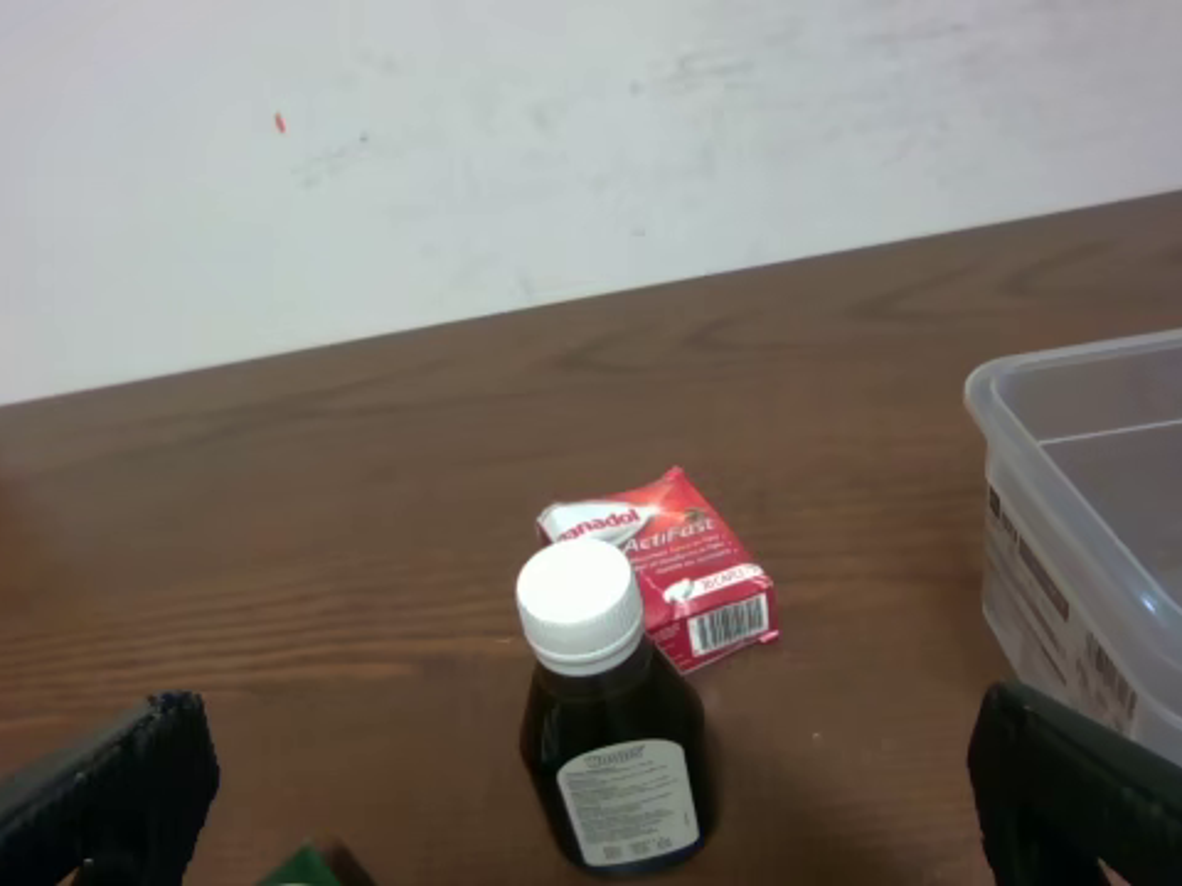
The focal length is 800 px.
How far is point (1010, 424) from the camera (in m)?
0.23
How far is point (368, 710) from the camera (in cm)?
31.9
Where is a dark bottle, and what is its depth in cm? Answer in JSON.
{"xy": [611, 722], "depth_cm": 20.6}
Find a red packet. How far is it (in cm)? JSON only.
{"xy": [705, 586], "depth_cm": 29.4}
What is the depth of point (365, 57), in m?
0.52
